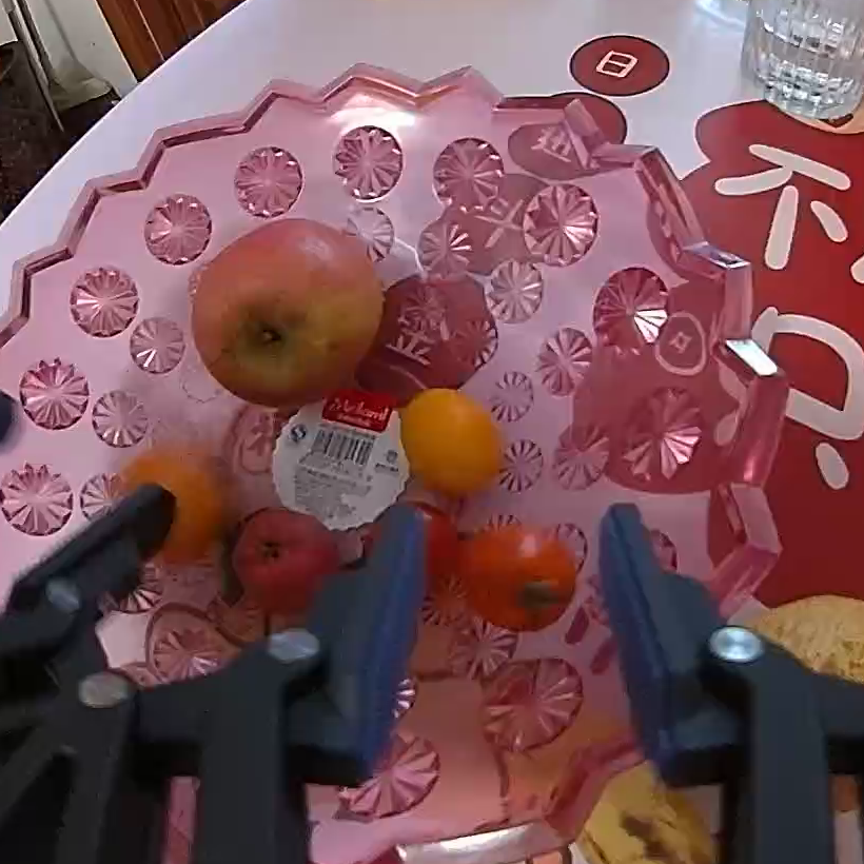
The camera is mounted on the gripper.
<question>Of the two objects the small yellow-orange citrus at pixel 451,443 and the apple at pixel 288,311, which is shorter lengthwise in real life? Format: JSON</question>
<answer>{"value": "small yellow-orange citrus"}</answer>
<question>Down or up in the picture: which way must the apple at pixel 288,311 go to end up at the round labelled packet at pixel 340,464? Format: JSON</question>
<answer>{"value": "down"}</answer>
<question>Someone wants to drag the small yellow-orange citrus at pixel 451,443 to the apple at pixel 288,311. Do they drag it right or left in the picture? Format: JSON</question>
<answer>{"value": "left"}</answer>
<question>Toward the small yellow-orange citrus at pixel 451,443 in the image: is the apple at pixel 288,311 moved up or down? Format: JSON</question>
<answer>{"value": "down"}</answer>
